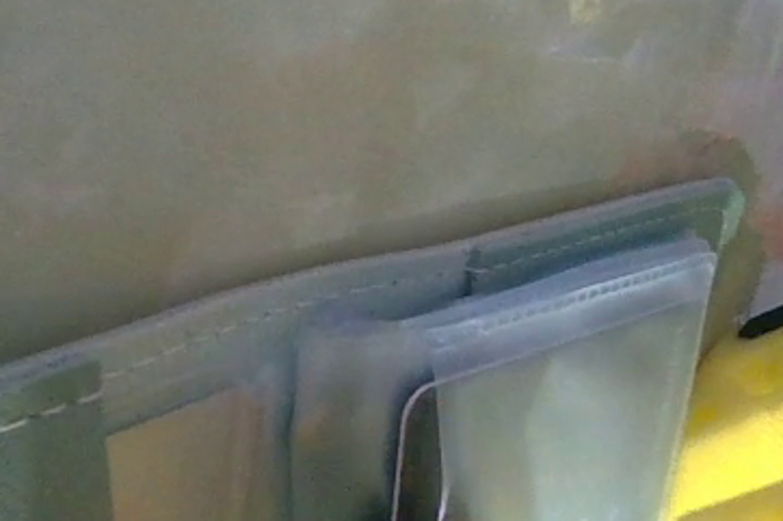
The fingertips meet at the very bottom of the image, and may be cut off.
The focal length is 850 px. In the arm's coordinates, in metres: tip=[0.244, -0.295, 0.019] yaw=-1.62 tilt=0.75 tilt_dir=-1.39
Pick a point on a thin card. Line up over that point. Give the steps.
Thin card: at (407, 487)
Going straight down, the gripper lands at: (410, 513)
Gap right in the image ~ -0.001 m
Gap up in the image ~ 0.005 m
Image right, in the arm's axes = (cos(yaw), sin(yaw)) = (cos(-1.62), sin(-1.62)) = (-0.049, -0.999)
Image up, in the arm's axes = (-sin(yaw), cos(yaw)) = (0.999, -0.049)
Move = gap right * image right + gap up * image up = -0.001 * (-0.049, -0.999) + 0.005 * (0.999, -0.049) = (0.005, 0.001) m
Goal = tip + move = (0.244, -0.295) + (0.005, 0.001) = (0.249, -0.294) m
Distance to move = sqrt(0.005**2 + 0.001**2) = 0.005 m
Lined up to begin with (within 0.02 m)? 0.005 < 0.02, so yes
